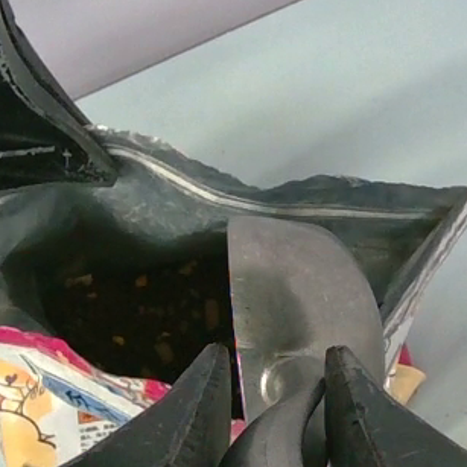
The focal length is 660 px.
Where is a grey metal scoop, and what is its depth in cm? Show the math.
Position in the image: (300, 295)
Opposite edges: (233, 319), (375, 301)
Apparent size = sqrt((375 - 233)**2 + (319 - 301)**2) = 143 px
Actual size ~ 4.0 cm
Depth = focal length * actual size / apparent size = 660 * 4.0 / 143 = 18.5 cm
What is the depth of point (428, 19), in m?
0.722
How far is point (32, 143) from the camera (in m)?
0.269
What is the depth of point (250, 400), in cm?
15.0
